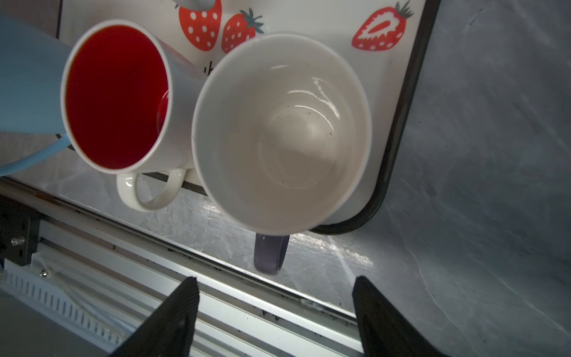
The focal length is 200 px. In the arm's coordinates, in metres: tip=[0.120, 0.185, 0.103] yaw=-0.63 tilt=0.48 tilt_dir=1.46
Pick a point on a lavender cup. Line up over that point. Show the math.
Lavender cup: pixel (281, 132)
Where the gripper would land: (302, 226)
Offset right in the picture ≈ -0.018 m
Offset up in the picture ≈ 0.079 m
Picture right, in the arm's axes = (cos(yaw), sin(yaw)) = (cos(-0.63), sin(-0.63)) = (0.808, -0.589)
Picture up, in the arm's axes = (-sin(yaw), cos(yaw)) = (0.589, 0.808)
Move = offset right × picture right + offset up × picture up = -0.018 × (0.808, -0.589) + 0.079 × (0.589, 0.808) = (0.032, 0.074) m
New position = tip + move = (0.120, 0.185) + (0.032, 0.074) = (0.152, 0.259) m
Length of the move = √(0.032² + 0.074²) = 0.081 m
Lined up to begin with (within 0.02 m)? 0.081 ≥ 0.02, so no
